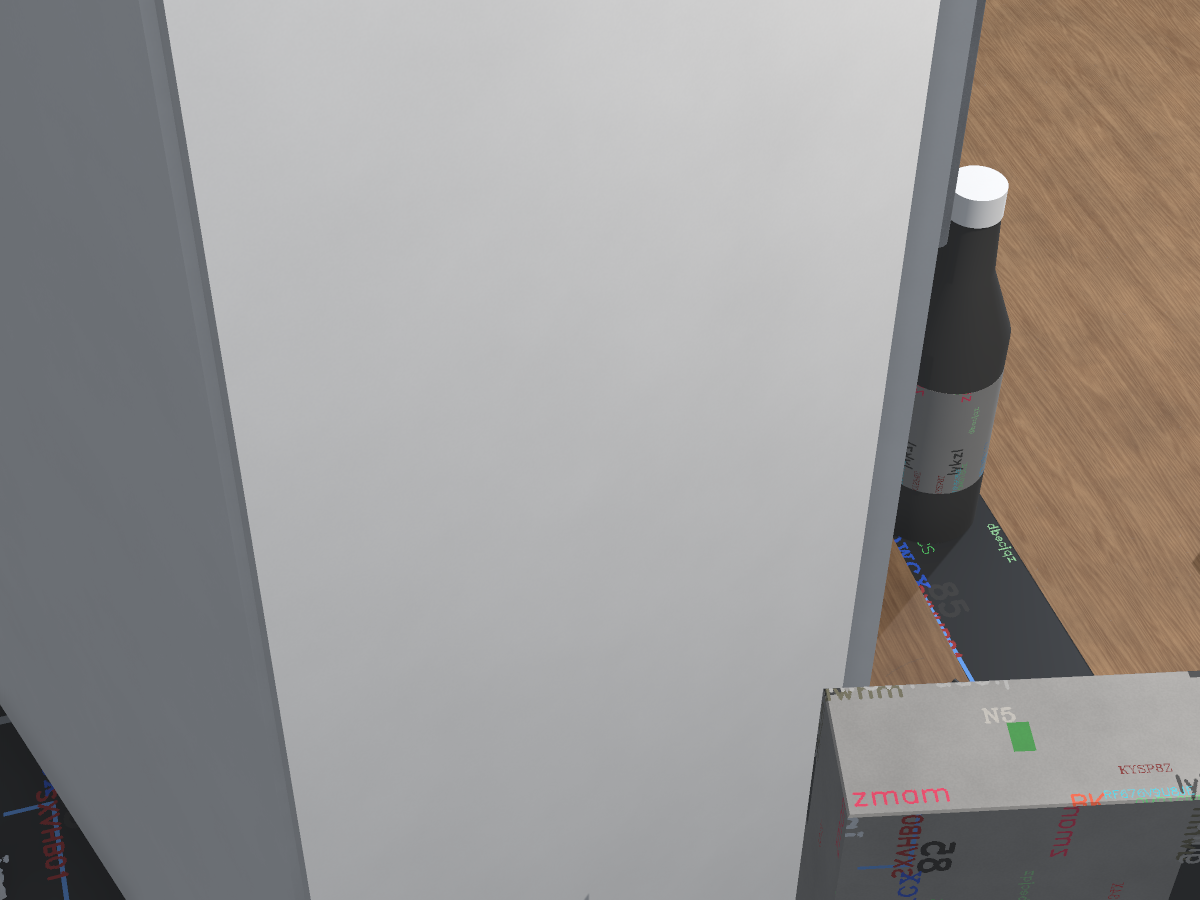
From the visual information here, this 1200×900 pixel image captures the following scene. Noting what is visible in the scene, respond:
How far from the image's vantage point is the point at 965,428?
42.72 inches

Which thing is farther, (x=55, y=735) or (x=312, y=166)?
(x=55, y=735)

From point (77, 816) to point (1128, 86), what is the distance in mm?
1944

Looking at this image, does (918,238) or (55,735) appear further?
(55,735)

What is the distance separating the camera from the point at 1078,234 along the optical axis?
92.36 inches

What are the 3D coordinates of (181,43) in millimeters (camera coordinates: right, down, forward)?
(-90, -88, 432)

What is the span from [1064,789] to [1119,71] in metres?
2.077

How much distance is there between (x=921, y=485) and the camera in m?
1.116

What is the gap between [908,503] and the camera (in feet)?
3.705

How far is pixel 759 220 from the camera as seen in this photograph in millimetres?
590

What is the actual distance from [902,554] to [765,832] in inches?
13.40

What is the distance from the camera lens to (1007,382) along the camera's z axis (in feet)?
7.081

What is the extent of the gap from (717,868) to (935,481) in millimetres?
354

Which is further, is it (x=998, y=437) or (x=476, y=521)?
(x=998, y=437)

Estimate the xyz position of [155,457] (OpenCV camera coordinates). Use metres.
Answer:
(-0.127, 0.002, 0.572)

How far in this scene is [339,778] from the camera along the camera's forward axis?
2.053ft

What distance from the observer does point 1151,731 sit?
0.692 metres
